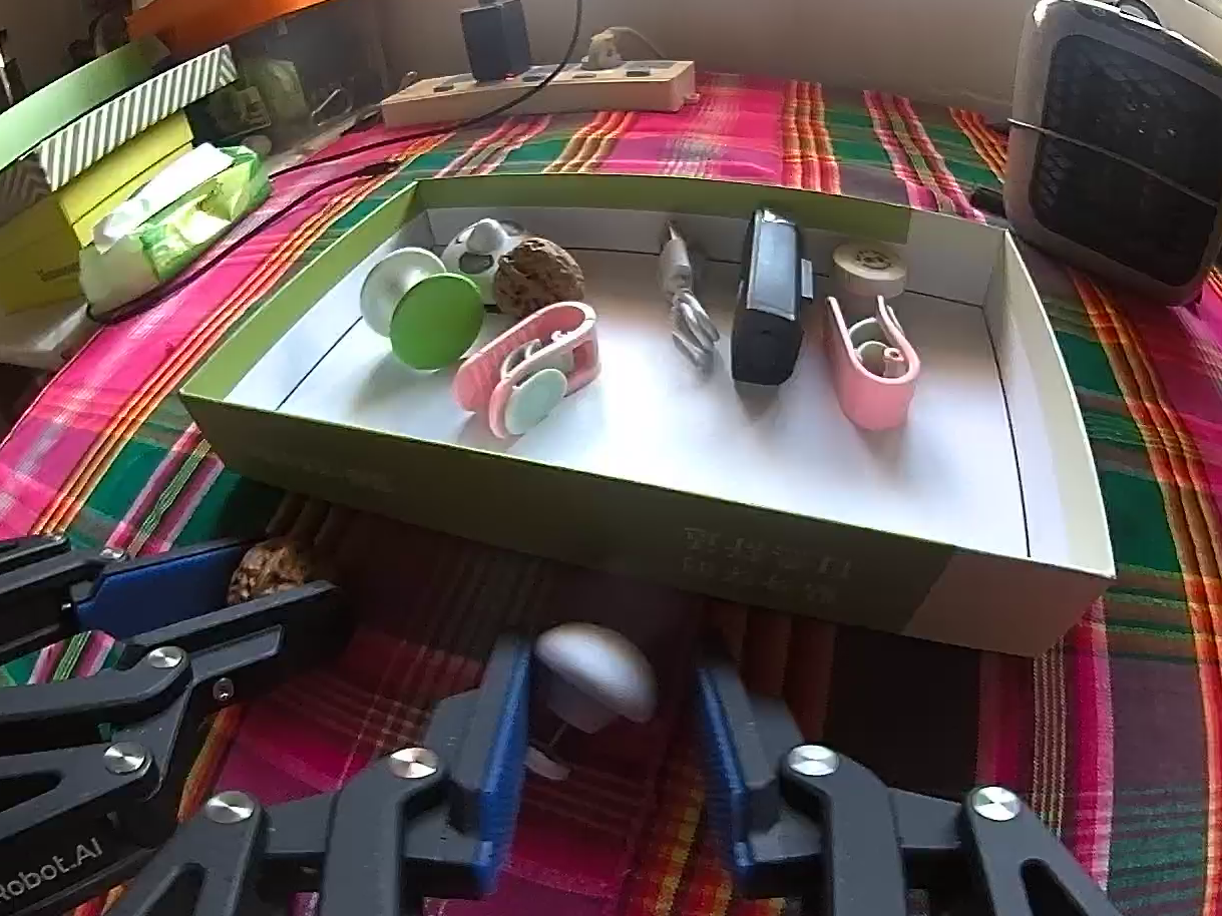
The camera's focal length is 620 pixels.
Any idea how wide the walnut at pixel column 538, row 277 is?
1.1 inches
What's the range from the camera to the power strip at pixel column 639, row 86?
14.3 inches
